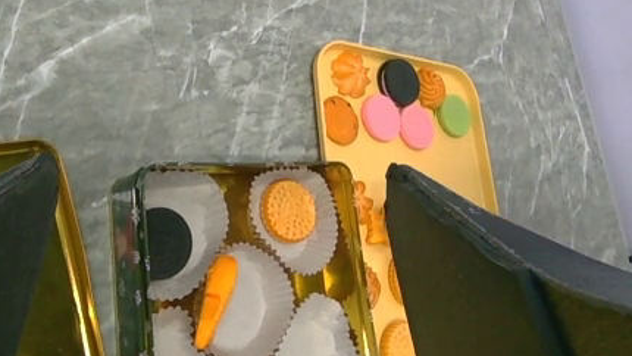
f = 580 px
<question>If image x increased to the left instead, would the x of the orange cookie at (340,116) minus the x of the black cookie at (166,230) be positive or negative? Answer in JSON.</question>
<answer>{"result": "negative"}</answer>
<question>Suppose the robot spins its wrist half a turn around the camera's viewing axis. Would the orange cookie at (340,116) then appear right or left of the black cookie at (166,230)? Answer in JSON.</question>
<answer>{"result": "left"}</answer>
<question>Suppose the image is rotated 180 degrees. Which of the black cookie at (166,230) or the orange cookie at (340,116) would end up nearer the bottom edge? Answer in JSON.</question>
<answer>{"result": "the orange cookie"}</answer>
